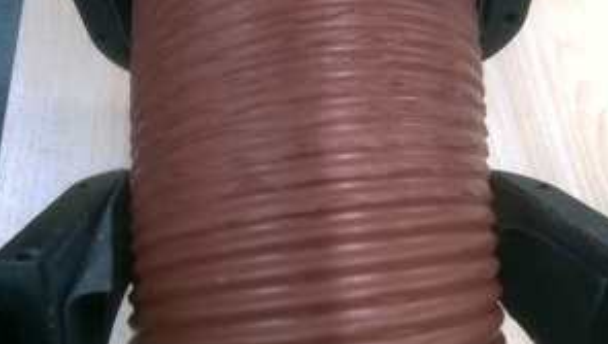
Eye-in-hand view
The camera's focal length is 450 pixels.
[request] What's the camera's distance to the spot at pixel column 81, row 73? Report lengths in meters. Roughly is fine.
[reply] That's 0.18 m.
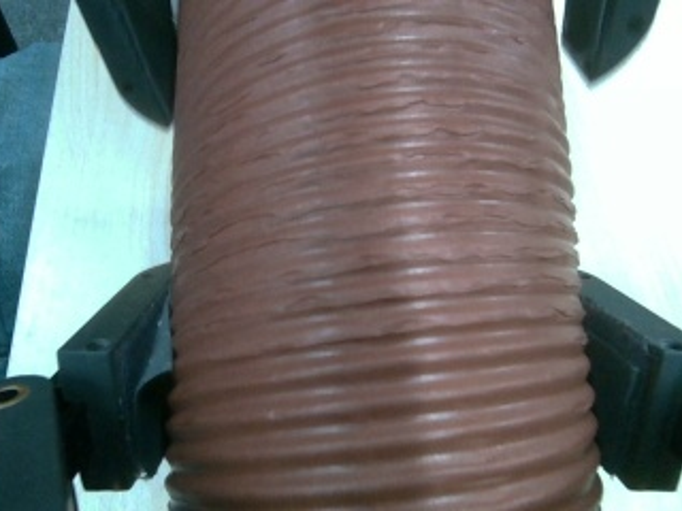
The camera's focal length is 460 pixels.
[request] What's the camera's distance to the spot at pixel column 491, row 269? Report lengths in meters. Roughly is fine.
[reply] That's 0.06 m.
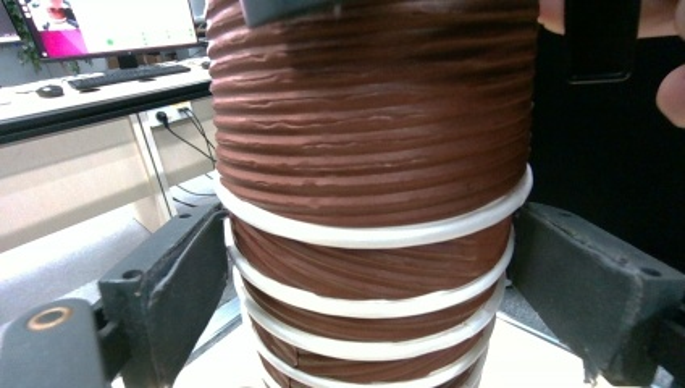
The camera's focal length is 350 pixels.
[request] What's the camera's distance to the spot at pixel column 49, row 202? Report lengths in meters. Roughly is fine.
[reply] That's 1.17 m.
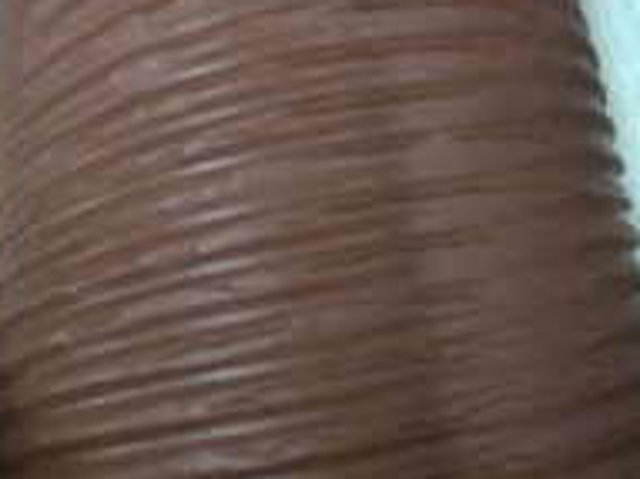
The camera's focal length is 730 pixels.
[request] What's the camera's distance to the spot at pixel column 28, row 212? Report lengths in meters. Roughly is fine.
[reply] That's 0.07 m.
